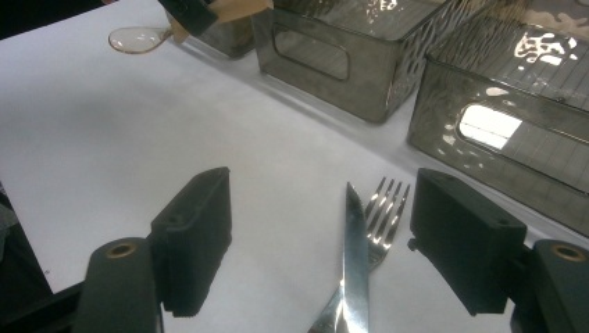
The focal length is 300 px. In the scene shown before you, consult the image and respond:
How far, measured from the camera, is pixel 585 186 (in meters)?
0.194

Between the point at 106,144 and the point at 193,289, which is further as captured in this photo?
the point at 106,144

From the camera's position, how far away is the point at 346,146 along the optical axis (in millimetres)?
246

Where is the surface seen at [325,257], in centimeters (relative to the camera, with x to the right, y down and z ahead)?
(2.0, 5.6, 18.8)

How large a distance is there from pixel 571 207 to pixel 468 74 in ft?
0.323

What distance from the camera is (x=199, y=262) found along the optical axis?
0.069 meters

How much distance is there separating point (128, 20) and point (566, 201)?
0.523m

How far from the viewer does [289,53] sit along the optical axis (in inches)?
11.14

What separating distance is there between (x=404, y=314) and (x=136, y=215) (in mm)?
188

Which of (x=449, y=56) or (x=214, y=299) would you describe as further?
(x=449, y=56)

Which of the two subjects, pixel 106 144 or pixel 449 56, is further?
pixel 106 144

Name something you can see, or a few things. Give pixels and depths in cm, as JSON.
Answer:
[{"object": "knife", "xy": [354, 250], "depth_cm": 18.2}]

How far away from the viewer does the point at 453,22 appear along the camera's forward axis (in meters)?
0.265

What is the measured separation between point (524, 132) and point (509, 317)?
0.140m

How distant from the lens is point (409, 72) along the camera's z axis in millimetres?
243

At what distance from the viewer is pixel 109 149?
0.867 feet

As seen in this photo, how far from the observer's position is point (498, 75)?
0.289 meters

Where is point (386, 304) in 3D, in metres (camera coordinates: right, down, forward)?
(0.052, 0.076, 0.167)
